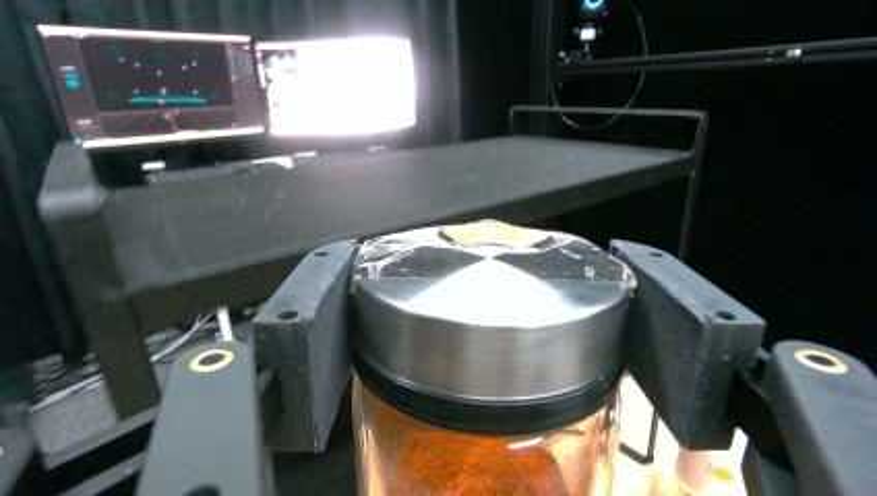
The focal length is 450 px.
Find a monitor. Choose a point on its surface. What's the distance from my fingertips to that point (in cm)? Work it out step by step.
Where the fingertips would meet: pixel (476, 278), depth ~ 11.4 cm
Monitor: pixel (156, 87), depth ~ 142.2 cm
Ahead = object depth - fingertip depth = 142.2 - 11.4 = 130.8 cm
Right of the fingertips ~ -91.1 cm
Down from the fingertips ~ -52.2 cm
Total distance = sqrt(ahead**2 + right**2 + down**2) = sqrt(130.8**2 + (-91.1)**2 + (-52.2)**2) = 167.7 cm
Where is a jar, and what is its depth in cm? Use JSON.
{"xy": [520, 346], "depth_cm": 7.7}
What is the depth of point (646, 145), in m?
1.268
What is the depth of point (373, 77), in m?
1.826
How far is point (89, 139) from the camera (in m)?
1.338
